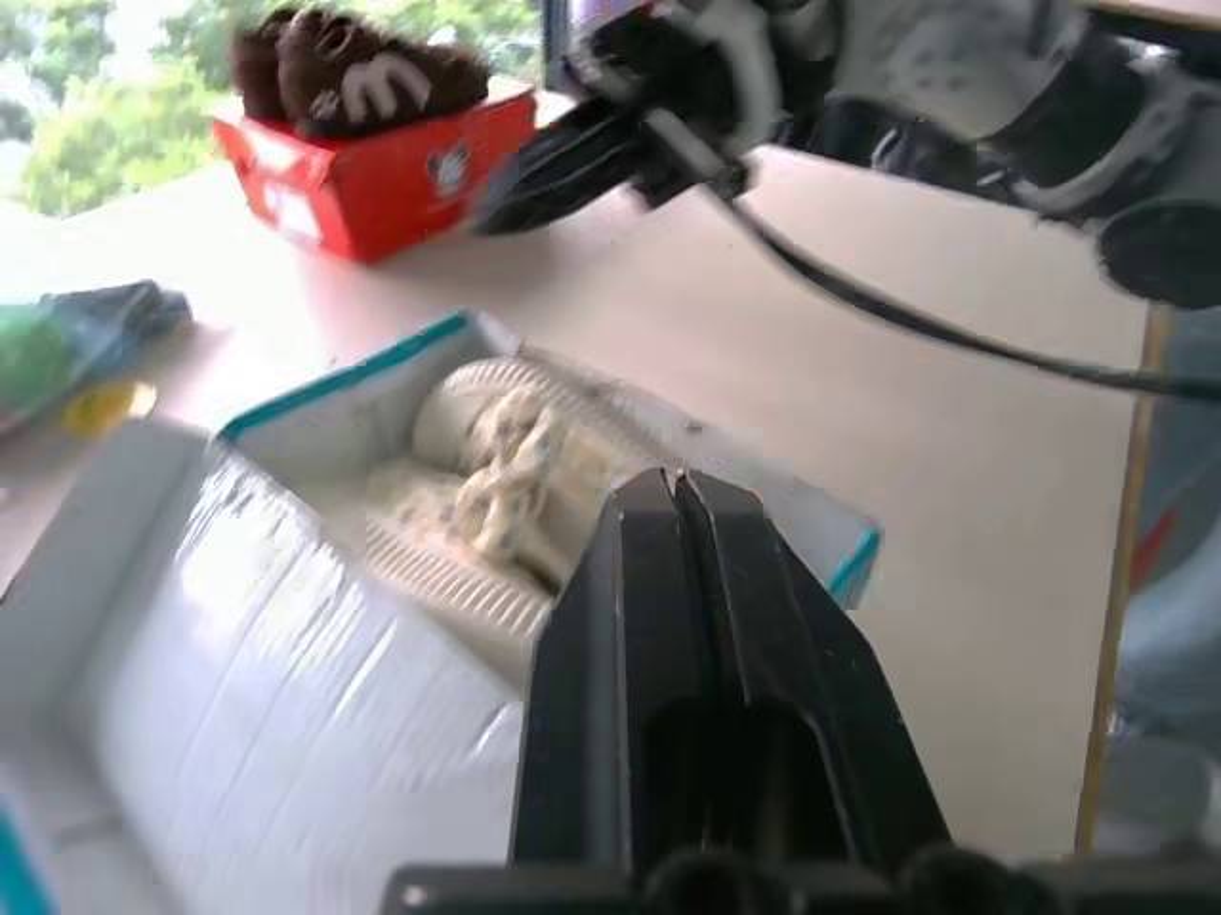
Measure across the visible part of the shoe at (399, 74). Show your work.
Physical span ≈ 15.0 cm
Edges: (279, 74), (489, 74)
Span in pixels = 489 - 279 = 210 px
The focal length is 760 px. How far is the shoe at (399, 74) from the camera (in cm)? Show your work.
Distance from the camera = focal length * physical span / span in pixels = 760 * 15.0 / 210 = 54.3 cm
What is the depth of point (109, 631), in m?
0.277
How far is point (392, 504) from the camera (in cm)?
29.6
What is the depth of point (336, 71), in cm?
50.0
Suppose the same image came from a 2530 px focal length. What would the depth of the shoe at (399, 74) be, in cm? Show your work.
Distance from the camera = focal length * physical span / span in pixels = 2530 * 15.0 / 210 = 180.7 cm
